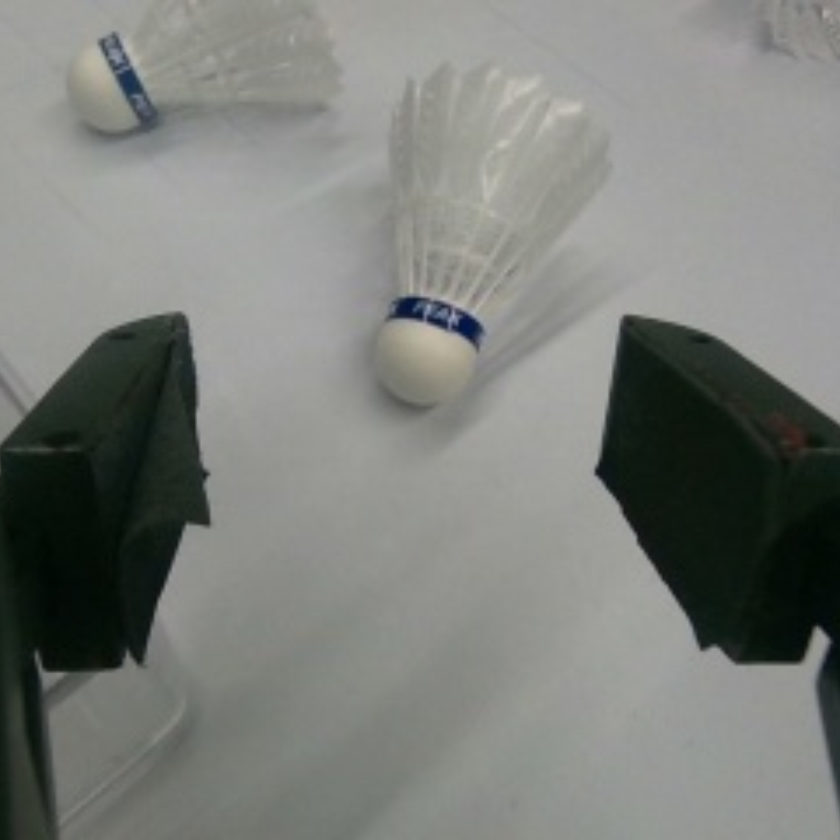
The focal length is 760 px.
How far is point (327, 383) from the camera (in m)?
0.205
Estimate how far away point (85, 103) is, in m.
0.227
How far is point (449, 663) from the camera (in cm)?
17.2
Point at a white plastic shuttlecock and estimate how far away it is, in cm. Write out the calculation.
Pixel: (211, 50)
Edges: (69, 77), (329, 39)
Size in pixels = sqrt((329 - 69)^2 + (77 - 39)^2) = 263 px
Actual size ≈ 8.0 cm
Distance from the camera = focal length * actual size / size in pixels = 760 * 8.0 / 263 = 23.1 cm
